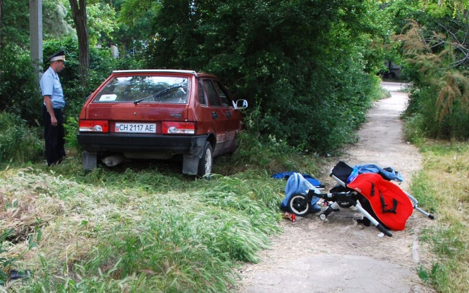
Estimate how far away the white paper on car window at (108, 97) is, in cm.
800.0
